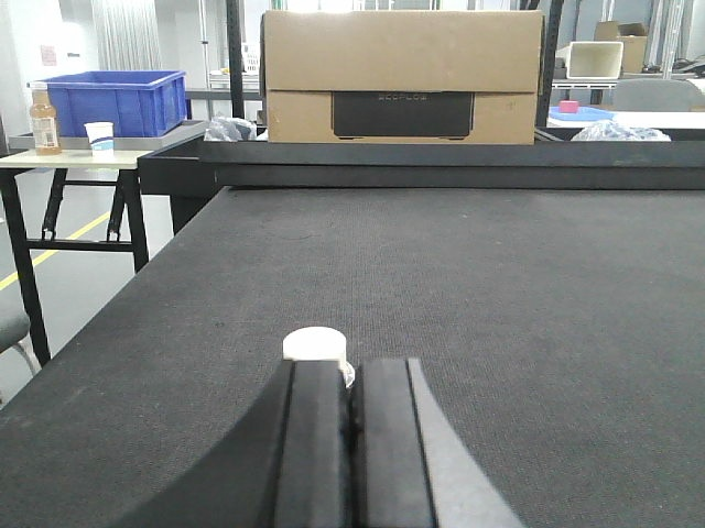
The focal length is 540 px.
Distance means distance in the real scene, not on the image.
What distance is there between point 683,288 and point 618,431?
274mm

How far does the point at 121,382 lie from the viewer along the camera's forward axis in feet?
1.313

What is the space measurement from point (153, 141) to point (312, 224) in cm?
76.1

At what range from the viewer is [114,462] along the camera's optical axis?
0.319 m

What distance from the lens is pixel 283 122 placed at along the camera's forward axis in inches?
36.22

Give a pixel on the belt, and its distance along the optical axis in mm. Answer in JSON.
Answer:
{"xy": [496, 286], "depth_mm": 556}

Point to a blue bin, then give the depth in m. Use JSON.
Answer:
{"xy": [111, 101], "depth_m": 1.332}

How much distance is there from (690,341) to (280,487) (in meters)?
0.482

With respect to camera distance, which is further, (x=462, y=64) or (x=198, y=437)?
(x=462, y=64)

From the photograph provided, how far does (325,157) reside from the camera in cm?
91.3

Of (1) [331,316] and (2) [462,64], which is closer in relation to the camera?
(1) [331,316]

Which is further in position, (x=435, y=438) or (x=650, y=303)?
(x=650, y=303)

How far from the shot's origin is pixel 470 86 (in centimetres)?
89.6

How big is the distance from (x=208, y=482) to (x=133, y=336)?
42.7 cm

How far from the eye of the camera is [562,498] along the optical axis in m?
0.293

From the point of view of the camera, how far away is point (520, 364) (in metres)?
0.419

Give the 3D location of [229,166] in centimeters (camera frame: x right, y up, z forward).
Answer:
(-18.8, 12.5, 93.1)

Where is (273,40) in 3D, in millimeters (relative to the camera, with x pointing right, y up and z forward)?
(-106, 322, 880)

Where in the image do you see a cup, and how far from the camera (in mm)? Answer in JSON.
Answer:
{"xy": [100, 134], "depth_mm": 1285}

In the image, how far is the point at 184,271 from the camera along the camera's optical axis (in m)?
0.607

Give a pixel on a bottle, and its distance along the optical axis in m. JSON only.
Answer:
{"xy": [44, 120], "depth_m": 1.239}

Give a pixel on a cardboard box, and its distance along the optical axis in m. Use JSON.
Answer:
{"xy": [402, 77], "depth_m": 0.891}
